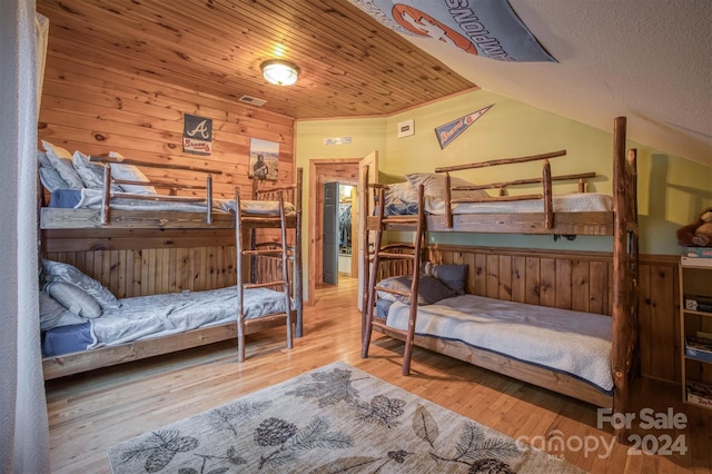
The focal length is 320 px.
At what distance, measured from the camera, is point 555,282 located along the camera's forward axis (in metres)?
3.03

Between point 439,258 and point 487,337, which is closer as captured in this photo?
point 487,337

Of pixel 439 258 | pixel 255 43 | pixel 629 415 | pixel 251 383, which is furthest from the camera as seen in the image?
pixel 439 258

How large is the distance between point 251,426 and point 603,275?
9.81ft

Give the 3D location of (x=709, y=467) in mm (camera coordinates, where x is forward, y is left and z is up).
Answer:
(1580, -1732, -1132)

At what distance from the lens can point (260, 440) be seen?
176cm

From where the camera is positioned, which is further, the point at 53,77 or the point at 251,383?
the point at 53,77

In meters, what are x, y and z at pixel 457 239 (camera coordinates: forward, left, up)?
(3.80, -1.20, -0.03)

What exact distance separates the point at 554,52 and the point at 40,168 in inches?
130

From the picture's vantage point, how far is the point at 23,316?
1106mm

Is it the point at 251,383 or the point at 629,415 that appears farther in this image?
the point at 251,383

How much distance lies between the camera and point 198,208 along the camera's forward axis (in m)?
2.81

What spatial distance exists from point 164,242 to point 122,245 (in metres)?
0.38

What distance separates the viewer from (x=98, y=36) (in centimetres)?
275

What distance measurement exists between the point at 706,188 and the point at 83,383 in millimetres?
4811

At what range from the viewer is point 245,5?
2.33 meters

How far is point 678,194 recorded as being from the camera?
8.12 ft

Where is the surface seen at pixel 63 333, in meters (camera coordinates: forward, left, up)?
(2.21, 2.00, -0.66)

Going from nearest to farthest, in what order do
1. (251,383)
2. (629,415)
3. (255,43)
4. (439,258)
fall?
1. (629,415)
2. (251,383)
3. (255,43)
4. (439,258)

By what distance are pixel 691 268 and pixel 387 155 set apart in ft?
11.0

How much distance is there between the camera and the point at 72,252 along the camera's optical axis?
3.04m

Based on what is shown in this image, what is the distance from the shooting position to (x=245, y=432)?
182cm

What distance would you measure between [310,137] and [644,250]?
401 centimetres
